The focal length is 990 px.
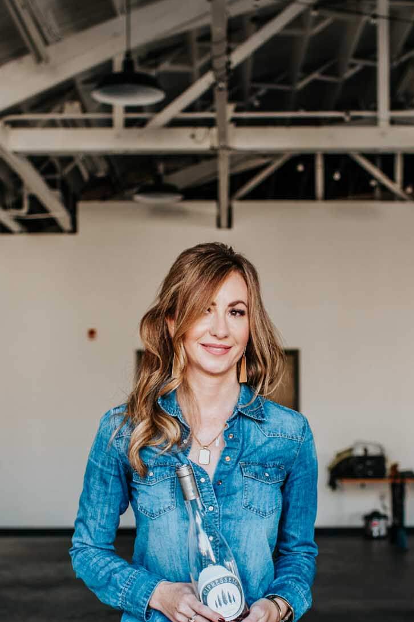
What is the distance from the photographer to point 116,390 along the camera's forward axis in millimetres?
11132

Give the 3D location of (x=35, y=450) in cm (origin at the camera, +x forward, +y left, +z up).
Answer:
(1125, 195, -159)

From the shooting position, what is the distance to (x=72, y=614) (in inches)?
267

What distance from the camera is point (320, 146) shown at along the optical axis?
8.41 meters

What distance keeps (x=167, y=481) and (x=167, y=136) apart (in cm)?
687

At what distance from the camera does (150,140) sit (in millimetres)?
8595

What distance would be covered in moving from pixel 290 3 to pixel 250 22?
149 centimetres

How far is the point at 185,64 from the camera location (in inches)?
392

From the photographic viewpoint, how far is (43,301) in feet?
37.4

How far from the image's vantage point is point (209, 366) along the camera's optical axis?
1.98 metres

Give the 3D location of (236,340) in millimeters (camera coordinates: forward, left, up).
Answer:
(1990, -59, -60)

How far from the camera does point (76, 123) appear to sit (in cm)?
1112

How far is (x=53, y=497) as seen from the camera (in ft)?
36.8

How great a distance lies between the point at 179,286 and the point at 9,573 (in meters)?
7.22

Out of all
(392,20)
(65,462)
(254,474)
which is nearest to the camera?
(254,474)

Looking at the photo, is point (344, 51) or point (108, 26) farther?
point (344, 51)

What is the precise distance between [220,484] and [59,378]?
31.0ft

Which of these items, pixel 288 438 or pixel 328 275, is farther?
pixel 328 275

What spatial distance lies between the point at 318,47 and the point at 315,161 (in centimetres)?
161

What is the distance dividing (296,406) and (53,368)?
110 inches

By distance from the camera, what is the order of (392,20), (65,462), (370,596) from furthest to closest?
(65,462), (392,20), (370,596)

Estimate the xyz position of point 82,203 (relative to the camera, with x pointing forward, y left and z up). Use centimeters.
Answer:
(1154, 141, 121)
